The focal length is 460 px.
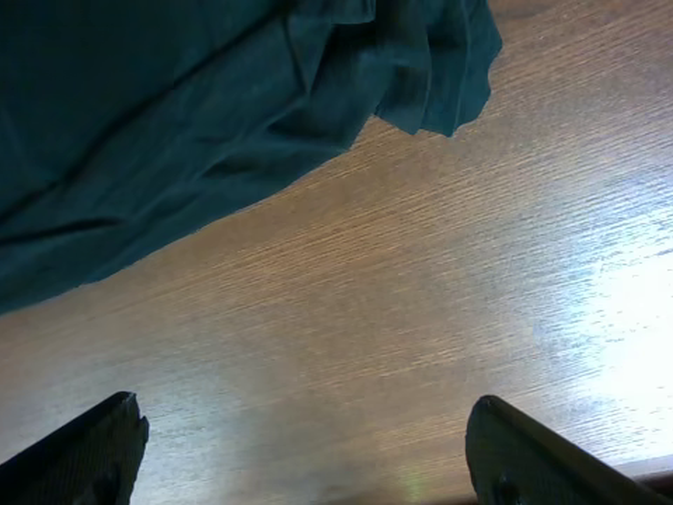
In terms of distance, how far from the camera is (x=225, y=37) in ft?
0.843

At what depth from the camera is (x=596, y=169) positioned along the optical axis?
266 mm

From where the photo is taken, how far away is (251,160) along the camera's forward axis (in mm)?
270

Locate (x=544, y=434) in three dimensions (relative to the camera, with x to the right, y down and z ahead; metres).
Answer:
(0.034, 0.030, 0.076)

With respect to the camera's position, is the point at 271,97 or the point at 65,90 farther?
the point at 65,90

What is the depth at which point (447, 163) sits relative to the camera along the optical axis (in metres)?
0.274

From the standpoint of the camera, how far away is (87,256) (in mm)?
303

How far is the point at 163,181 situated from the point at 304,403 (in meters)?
0.188

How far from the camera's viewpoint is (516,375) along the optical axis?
0.312 m

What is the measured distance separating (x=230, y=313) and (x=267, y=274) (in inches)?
1.67

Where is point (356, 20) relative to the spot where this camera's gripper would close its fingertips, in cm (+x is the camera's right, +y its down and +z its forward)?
(1.7, -14.8, 12.7)

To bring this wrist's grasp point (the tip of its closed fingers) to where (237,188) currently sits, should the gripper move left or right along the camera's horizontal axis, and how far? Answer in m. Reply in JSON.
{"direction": "left", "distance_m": 0.054}

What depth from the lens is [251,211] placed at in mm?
296

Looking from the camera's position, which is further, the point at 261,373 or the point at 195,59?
the point at 261,373

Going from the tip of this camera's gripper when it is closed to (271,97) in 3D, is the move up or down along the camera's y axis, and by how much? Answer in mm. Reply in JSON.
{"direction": "up", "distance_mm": 123}

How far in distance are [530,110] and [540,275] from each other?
10.0 cm

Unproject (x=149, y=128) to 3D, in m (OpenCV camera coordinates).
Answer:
(-0.115, -0.076, 0.271)

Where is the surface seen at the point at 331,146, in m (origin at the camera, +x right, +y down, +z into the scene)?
(-0.003, -0.059, 0.256)

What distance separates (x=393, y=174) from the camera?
0.279m

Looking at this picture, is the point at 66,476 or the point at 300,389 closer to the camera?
the point at 66,476

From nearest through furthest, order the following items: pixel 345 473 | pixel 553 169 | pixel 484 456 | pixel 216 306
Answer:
pixel 484 456 < pixel 553 169 < pixel 216 306 < pixel 345 473

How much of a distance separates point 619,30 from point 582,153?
2.50 inches

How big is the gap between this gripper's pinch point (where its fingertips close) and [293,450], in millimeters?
288

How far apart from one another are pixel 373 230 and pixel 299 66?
4.23 inches

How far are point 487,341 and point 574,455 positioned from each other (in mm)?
248

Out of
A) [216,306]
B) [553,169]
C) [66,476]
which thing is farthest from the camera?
[216,306]

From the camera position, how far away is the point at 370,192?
0.284 metres
